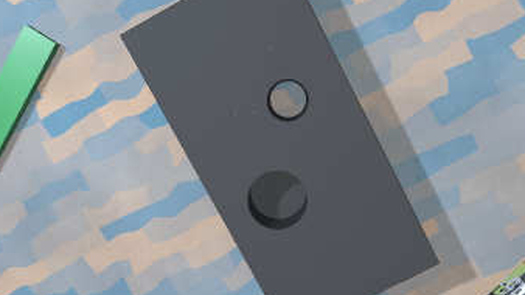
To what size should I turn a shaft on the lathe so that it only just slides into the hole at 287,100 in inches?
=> 0.6in
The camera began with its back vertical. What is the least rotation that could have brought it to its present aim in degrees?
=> 84 degrees
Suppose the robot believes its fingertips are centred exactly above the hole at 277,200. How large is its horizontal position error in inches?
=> 0.4in
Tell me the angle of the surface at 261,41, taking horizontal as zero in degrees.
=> 0 degrees
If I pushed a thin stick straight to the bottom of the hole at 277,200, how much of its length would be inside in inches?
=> 0.8in
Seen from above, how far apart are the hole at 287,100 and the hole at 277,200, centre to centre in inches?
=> 1.5in
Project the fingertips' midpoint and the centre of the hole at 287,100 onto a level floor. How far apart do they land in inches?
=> 1.6in
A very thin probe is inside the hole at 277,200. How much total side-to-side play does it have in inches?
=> 0.9in
